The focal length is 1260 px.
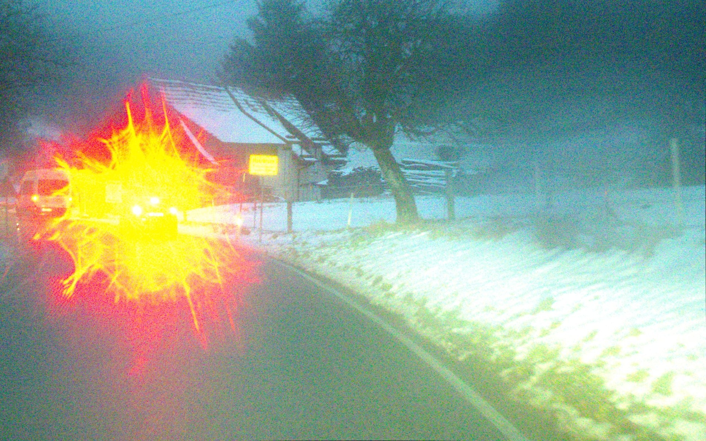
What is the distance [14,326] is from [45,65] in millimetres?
30499

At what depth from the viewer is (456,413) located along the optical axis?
907cm

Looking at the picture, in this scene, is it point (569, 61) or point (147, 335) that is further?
point (569, 61)

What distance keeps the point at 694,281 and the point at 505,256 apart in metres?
6.96

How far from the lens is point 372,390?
1019 centimetres

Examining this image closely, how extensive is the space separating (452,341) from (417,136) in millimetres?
18844

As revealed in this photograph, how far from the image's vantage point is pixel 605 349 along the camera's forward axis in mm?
9571

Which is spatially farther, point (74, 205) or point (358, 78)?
point (74, 205)

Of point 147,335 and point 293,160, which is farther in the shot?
point 293,160

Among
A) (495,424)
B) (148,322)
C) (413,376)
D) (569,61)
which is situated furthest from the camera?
(569,61)

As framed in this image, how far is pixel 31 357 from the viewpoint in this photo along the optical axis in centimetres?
1258

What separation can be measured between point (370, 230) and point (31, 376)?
75.2ft

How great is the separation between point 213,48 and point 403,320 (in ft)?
84.7

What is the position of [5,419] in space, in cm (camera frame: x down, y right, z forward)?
(141, -241, 881)

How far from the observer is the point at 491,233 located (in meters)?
21.9

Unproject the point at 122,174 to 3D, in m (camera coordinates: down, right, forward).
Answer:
(-2.39, -13.27, 73.28)

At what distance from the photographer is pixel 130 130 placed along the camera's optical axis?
3026 inches

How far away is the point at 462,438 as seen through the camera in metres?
8.06

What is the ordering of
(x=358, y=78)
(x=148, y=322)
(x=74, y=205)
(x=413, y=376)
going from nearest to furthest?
(x=413, y=376) → (x=148, y=322) → (x=358, y=78) → (x=74, y=205)

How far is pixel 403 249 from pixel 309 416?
16282 mm

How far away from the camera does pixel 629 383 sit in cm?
831

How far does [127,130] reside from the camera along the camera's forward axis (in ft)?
253

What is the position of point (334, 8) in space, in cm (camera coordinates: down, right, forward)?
(-453, -35, 2770)
